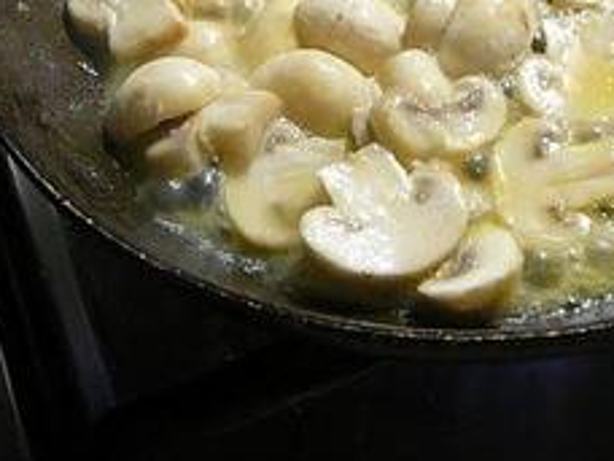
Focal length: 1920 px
### To grasp the white mushroom slice at x=383, y=219, what opening width is needed?
3.8 cm

### Could you estimate how far the white mushroom slice at x=383, y=219 is from the camera?
43.6 cm

